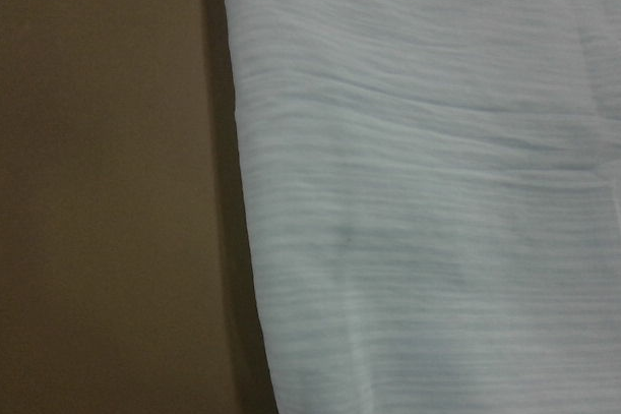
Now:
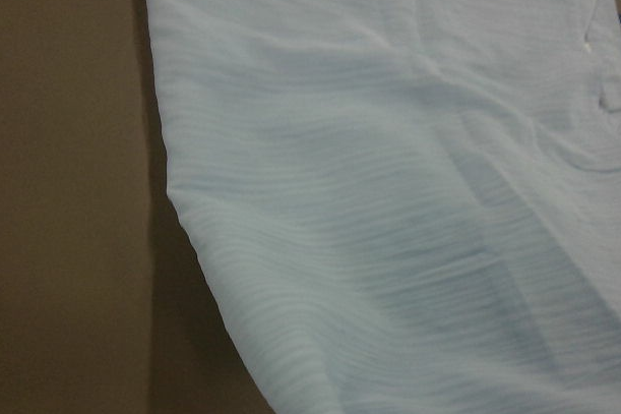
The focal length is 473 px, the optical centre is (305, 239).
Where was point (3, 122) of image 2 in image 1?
[25, 38]
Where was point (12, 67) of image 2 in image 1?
out of view
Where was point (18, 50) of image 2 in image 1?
out of view
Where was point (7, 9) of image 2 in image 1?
out of view
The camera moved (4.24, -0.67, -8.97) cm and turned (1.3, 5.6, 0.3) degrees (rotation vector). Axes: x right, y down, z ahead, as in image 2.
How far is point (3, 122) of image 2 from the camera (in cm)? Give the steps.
In image 1: (25, 38)
Lens distortion: small
Corrected for the turn = (25, 38) rotated by (-1.3, -5.6, -0.3) degrees = (-39, 39)
Disparity in y = 39 - 122 = -83 px
Pixels from centre = 39 - 239 = -200 px
Depth = (focal length * move down - pixels from centre * move ahead) / disparity = (473 * (-0.67) - (-200) * (-8.97)) / (-83) = (-316.91 - 1794) / (-83) = -2110.91 / (-83) = 25.4 cm
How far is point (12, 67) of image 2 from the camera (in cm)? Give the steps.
In image 1: out of view, so can't triangulate
Estimated depth: about 26.0 cm
